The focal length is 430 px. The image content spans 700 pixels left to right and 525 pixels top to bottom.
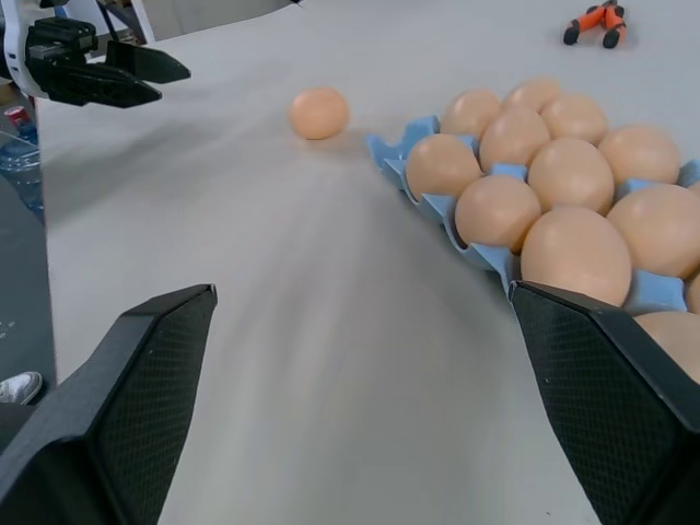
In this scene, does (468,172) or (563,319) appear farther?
(468,172)

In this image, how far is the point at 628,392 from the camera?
0.207ft

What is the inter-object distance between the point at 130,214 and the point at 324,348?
18.9cm

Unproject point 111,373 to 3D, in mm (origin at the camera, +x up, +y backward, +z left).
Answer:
(-16, -61, 33)

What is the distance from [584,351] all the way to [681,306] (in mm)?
134

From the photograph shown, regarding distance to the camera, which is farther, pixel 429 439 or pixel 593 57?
pixel 593 57

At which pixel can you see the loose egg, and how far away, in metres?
(321,112), 0.335 metres

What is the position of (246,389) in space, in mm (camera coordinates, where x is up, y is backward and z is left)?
(-58, -192, 43)

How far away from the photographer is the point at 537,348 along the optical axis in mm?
91

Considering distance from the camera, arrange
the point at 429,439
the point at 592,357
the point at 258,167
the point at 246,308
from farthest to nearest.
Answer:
the point at 258,167, the point at 246,308, the point at 429,439, the point at 592,357

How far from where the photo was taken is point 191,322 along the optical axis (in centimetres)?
8.7

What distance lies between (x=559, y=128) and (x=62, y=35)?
1.173 ft

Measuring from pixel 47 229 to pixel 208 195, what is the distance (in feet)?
0.378

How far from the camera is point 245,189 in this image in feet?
1.024

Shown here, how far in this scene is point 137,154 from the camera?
37.0 cm

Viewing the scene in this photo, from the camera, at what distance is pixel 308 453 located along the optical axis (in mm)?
167

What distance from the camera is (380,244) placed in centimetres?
25.3

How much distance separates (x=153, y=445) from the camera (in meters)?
0.067
